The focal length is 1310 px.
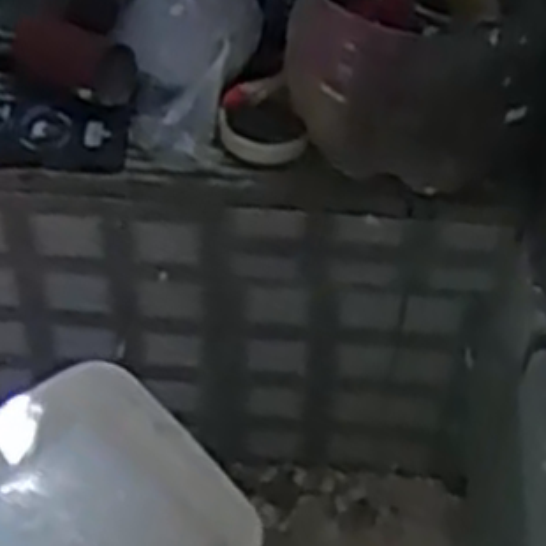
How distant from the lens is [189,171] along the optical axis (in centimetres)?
122.4

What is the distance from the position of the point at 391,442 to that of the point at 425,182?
519 mm

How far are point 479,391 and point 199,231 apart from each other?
403mm

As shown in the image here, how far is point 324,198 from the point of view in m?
1.220

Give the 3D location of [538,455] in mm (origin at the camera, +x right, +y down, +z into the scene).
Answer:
(231, 159, 1163)

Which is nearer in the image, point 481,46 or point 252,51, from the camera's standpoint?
point 481,46

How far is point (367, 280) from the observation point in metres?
1.324

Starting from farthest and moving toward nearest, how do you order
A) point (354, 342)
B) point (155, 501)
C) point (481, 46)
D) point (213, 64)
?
point (354, 342) > point (213, 64) > point (481, 46) > point (155, 501)

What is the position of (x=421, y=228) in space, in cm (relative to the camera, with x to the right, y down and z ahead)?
(14.1, -4.3, 125.3)

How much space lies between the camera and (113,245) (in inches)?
51.40

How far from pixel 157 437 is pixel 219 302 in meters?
0.830

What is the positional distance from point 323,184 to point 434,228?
12.6 centimetres

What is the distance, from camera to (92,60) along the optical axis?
1243mm

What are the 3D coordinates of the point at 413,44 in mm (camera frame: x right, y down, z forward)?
(114, -187, 1074)

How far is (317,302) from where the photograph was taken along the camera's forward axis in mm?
1347

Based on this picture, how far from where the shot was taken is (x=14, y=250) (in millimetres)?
1293

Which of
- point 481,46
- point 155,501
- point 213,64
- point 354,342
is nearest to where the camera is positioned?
point 155,501

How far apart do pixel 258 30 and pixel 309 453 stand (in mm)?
607

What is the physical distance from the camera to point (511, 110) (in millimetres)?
1098

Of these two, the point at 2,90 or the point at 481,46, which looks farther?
the point at 2,90

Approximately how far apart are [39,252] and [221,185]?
20.8 centimetres

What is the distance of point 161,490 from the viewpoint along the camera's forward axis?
539 millimetres
